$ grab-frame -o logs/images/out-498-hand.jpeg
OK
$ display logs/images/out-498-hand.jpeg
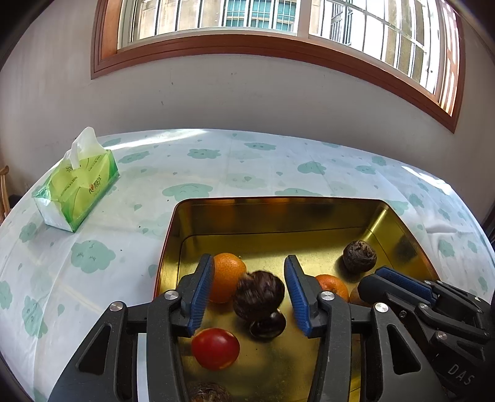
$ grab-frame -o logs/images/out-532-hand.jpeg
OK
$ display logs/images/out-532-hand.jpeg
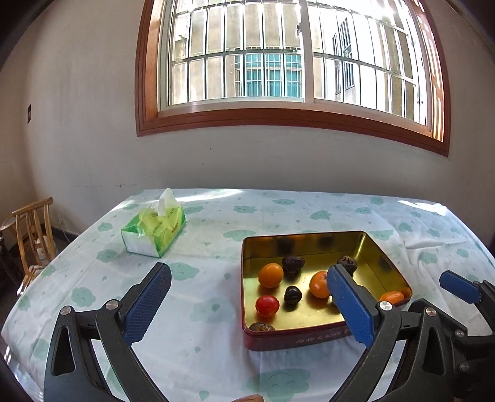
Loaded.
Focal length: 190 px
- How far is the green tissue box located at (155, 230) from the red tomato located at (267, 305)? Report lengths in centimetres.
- Roughly 24.3 cm.
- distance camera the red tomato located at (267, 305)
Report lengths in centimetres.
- Roughly 21.7 cm.
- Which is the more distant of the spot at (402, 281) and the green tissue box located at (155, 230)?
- The green tissue box located at (155, 230).
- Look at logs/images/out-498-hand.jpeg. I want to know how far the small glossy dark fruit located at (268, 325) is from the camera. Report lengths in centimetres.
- Roughly 11.1 cm.
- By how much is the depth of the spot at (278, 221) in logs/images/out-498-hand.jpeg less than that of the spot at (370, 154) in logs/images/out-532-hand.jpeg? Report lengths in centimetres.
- 43.7 cm.
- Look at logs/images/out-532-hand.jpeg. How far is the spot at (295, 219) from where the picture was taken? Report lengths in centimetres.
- Roughly 46.3 cm.
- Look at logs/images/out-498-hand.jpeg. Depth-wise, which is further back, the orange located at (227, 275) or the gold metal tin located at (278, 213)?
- The gold metal tin.
